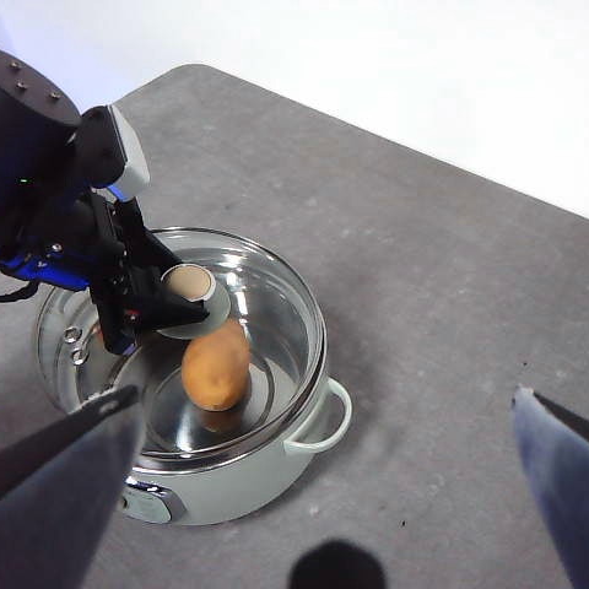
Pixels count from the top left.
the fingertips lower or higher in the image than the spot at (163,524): Higher.
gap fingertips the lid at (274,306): 43.2 centimeters.
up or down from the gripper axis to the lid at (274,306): Down.
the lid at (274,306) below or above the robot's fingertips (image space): Above.
